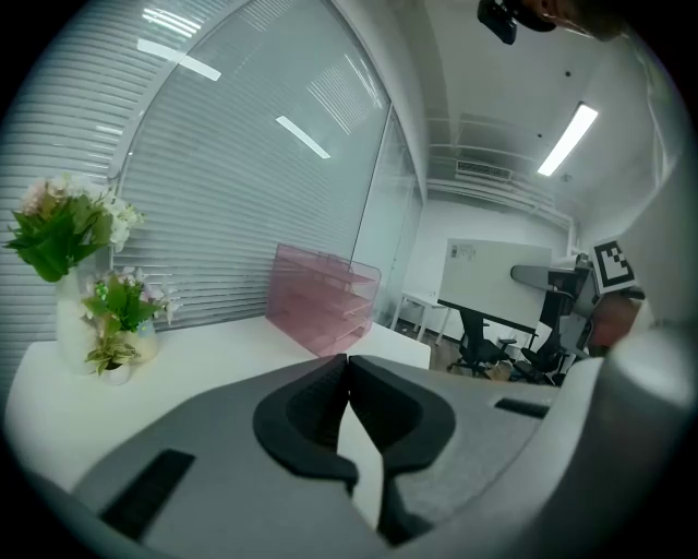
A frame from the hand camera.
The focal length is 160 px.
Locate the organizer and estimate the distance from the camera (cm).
(324, 309), 47.1 cm
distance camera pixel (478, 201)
roughly 288.1 cm
